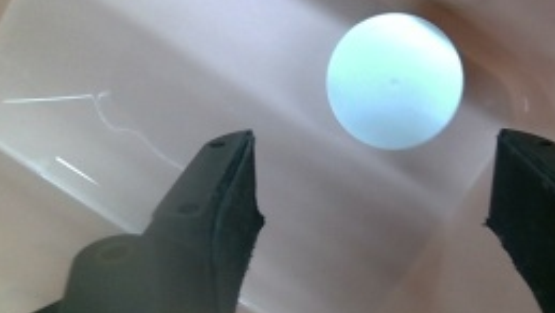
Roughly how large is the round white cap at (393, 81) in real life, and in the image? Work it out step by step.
True size: about 4.0 cm
Endpoints: (326, 81), (463, 81)
Size in the image = 463 - 326 = 137 px
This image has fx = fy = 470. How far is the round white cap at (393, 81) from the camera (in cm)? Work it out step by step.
Distance = focal length * true size / size in the image = 470 * 4.0 / 137 = 13.7 cm
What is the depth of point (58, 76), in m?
0.199
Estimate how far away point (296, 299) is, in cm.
21.0
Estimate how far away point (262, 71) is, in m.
0.195
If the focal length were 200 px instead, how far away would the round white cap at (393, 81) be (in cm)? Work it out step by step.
Distance = focal length * true size / size in the image = 200 * 4.0 / 137 = 5.8 cm
